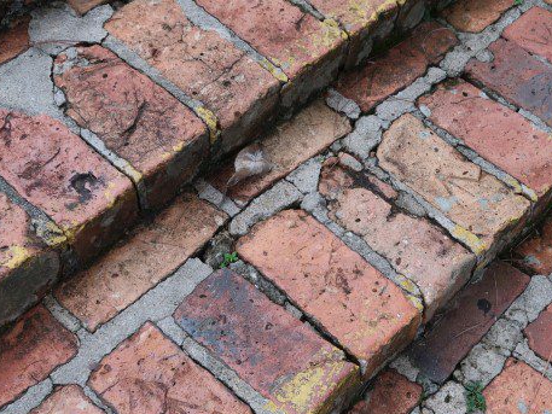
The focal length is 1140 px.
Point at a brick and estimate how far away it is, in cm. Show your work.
Pixel: (271, 354)
Edge pixels: (196, 289), (338, 412)
Apparent size = sqrt((338 - 196)**2 + (412 - 289)**2) = 188 px
Physical size ~ 20.0 cm
Distance = focal length * physical size / apparent size = 1140 * 20.0 / 188 = 121.3 cm
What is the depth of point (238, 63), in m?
1.324
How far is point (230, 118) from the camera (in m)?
1.287
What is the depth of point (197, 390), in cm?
119.0
